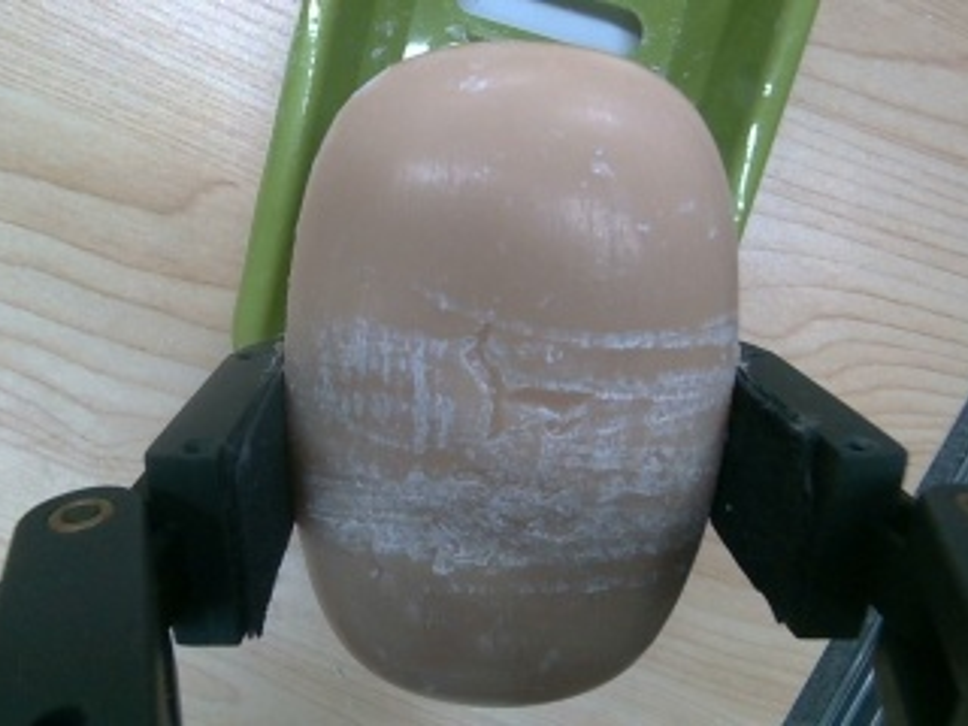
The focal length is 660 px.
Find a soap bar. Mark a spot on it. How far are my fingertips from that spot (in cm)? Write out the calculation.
Where the fingertips would meet: pixel (510, 400), depth ≈ 11.2 cm
Soap bar: pixel (512, 379), depth ≈ 6.9 cm
Forward = object depth - fingertip depth = 6.9 - 11.2 = -4.3 cm
Right of the fingertips ≈ -0.3 cm
Down from the fingertips ≈ -0.5 cm
Distance = √(forward² + right² + down²) = √((-4.3)² + (-0.3)² + (-0.5)²) = 4.3 cm
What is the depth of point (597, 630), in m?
0.079
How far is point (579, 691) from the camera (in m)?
0.082
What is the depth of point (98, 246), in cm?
15.7
